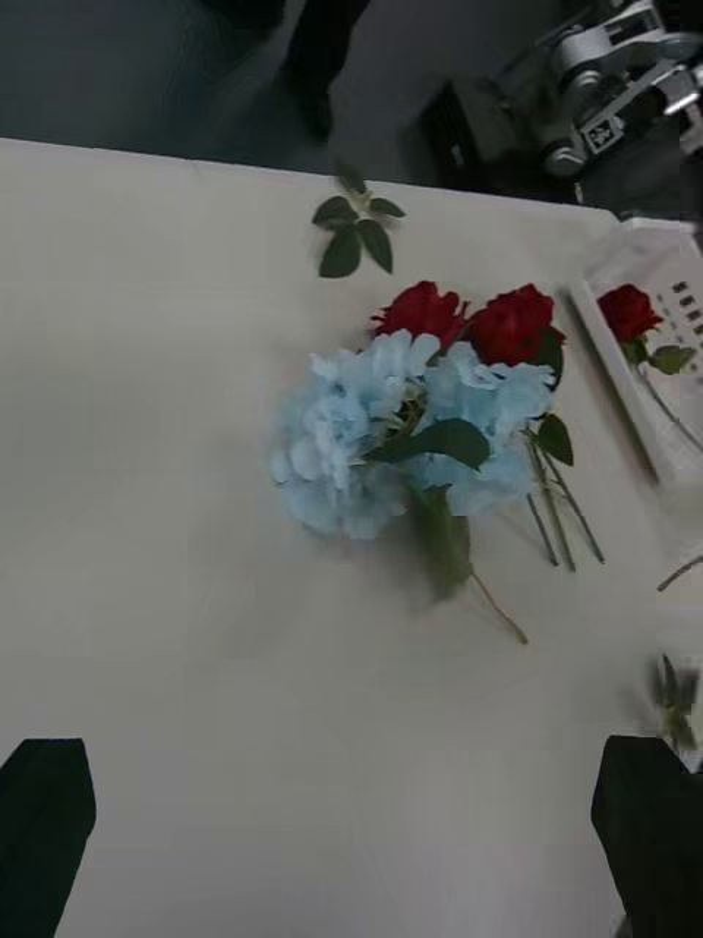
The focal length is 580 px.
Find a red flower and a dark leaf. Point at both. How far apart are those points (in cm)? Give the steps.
Red flower: at (629, 314), depth ≈ 75.8 cm
Dark leaf: at (344, 252), depth ≈ 53.9 cm
Difference across the image ≈ 37.6 cm
Depth difference = 75.8 − 53.9 = 21.9 cm
Straight-line distance = √(difference across the image² + depth difference²) = √(37.6² + 21.9²) = 43.5 cm
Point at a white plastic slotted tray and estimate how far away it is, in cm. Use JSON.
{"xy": [667, 261], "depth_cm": 90.1}
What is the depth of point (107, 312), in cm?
38.0
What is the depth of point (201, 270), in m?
0.438
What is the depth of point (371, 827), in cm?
37.5
